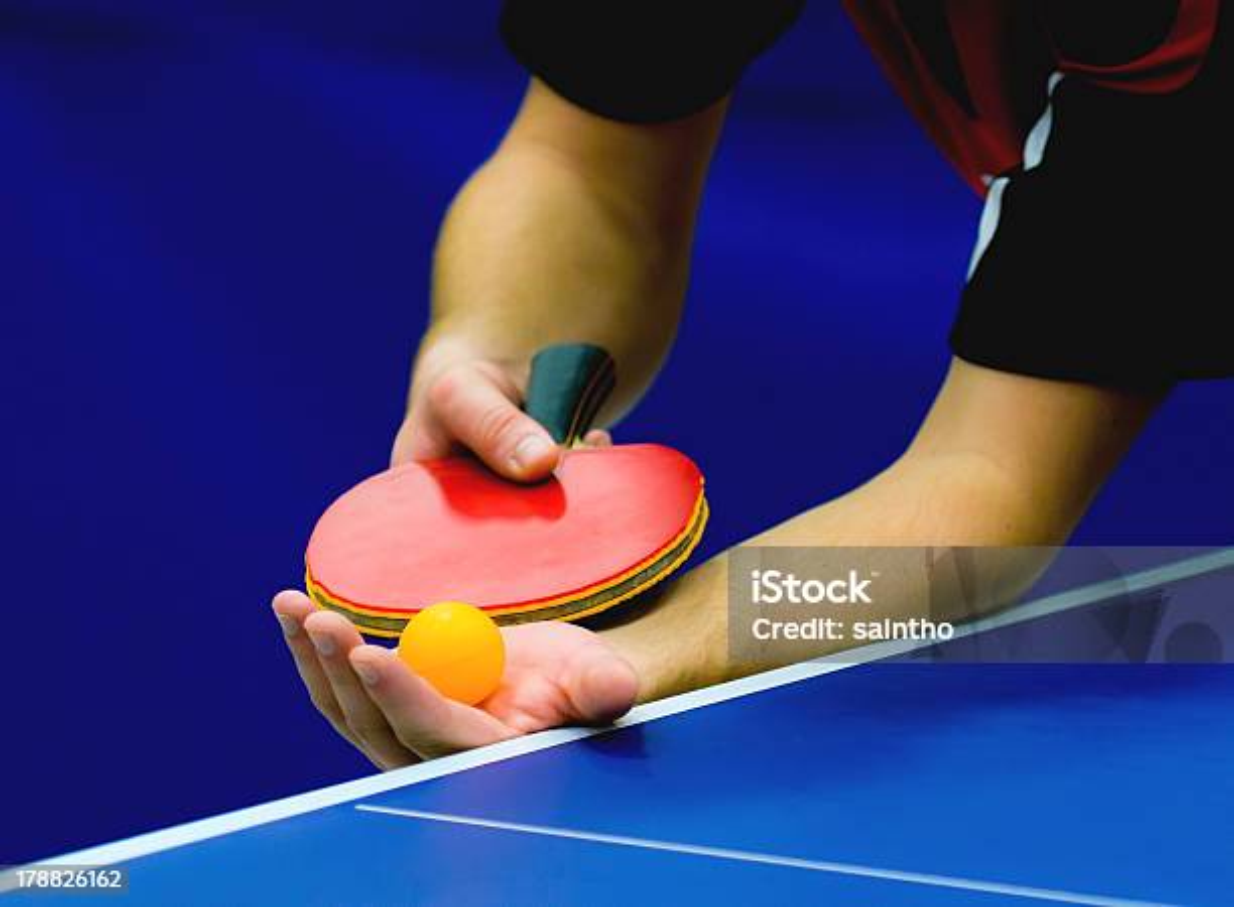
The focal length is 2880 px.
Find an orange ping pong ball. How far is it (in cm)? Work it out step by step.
Pixel: (454, 650)
Edges: (412, 619), (499, 682)
Apparent span = √((499 - 412)² + (682 - 619)²) = 107 px
Physical span ≈ 3.7 cm
Distance = focal length · physical span / apparent span = 2880 · 3.7 / 107 = 99.6 cm
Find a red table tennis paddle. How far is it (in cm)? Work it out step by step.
Pixel: (515, 523)
Edges: (309, 579), (696, 470)
Apparent span = √((696 - 309)² + (579 - 470)²) = 402 px
Physical span ≈ 16.0 cm
Distance = focal length · physical span / apparent span = 2880 · 16.0 / 402 = 114.6 cm
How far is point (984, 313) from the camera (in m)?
1.22
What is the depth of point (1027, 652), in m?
1.17
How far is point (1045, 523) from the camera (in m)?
1.22
